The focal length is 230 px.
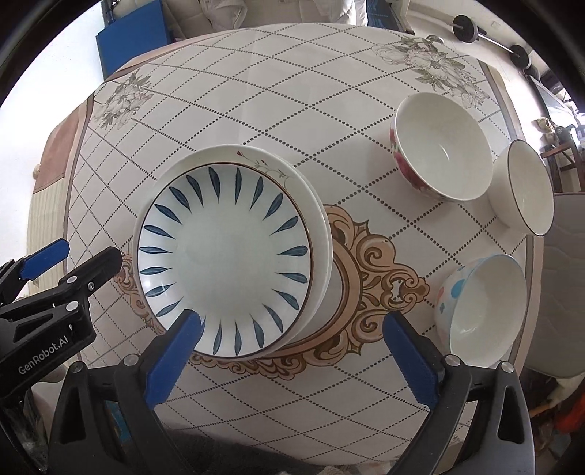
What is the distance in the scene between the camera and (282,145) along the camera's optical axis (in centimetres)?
22.7

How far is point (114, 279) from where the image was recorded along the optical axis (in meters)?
0.258

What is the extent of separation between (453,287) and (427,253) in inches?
2.23

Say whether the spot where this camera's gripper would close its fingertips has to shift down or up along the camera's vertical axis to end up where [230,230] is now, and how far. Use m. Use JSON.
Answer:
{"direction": "up", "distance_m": 0.053}

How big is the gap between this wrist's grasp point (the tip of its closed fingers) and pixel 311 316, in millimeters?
58

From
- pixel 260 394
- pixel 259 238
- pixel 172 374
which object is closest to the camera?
pixel 172 374

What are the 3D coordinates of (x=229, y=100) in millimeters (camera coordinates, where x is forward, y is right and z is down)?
(236, -79, -189)

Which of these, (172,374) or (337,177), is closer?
(172,374)

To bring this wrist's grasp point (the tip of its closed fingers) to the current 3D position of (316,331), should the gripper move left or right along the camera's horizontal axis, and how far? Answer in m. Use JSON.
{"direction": "right", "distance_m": 0.026}

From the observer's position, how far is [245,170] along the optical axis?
0.187m

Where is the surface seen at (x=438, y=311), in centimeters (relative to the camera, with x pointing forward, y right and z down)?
(17.6, 14.1, 6.0)

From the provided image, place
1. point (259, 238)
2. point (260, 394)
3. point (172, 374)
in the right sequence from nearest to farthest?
point (172, 374), point (259, 238), point (260, 394)

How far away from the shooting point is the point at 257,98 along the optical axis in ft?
0.758

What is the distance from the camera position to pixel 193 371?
24.0 centimetres

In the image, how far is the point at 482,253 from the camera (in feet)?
0.645

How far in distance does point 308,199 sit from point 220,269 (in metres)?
0.108

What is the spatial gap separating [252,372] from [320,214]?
19.0cm

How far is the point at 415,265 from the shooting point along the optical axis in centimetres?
20.9

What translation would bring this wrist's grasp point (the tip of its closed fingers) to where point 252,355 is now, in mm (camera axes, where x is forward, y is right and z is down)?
(53, -35, 58)

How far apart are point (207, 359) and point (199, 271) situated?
114mm

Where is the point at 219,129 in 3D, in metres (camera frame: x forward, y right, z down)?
(0.236, -0.086, -0.143)

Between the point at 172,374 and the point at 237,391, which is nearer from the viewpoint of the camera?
the point at 172,374

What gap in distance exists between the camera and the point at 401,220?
0.694ft

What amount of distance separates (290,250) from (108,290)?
295mm

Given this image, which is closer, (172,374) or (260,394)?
(172,374)

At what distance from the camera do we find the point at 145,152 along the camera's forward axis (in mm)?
252

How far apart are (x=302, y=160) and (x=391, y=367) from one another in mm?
248
